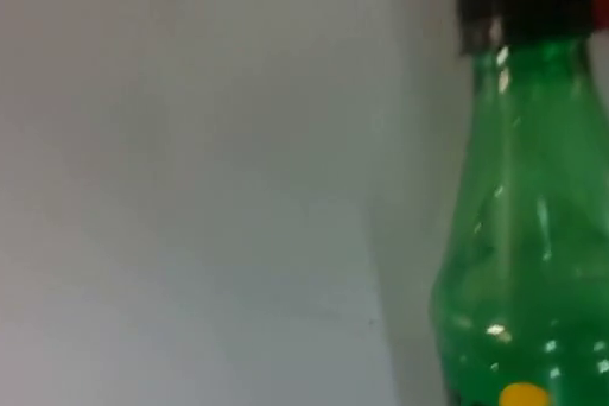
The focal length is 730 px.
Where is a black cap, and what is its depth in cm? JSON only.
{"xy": [493, 24], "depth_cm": 16.0}
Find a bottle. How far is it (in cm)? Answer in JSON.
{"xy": [564, 305], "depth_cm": 16.4}
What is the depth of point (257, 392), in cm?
21.0
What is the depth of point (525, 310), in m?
0.166
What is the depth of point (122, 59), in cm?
18.4
